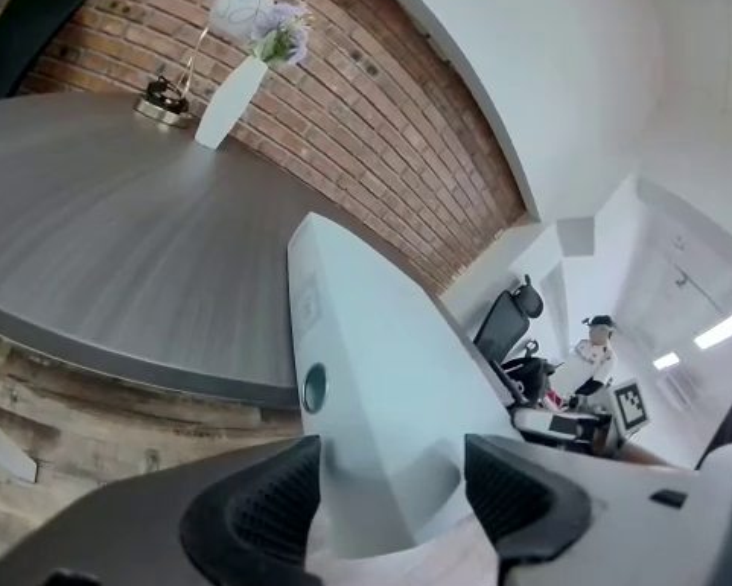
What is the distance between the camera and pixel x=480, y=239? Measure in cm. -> The camera is 122.2 cm from pixel x=480, y=239.
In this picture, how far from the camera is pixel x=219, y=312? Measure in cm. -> Its depth is about 15.8 cm.
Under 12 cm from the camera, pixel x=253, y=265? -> no
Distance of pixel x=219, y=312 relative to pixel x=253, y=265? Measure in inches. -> ~3.4 in
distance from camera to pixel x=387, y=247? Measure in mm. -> Estimated at 940 mm.
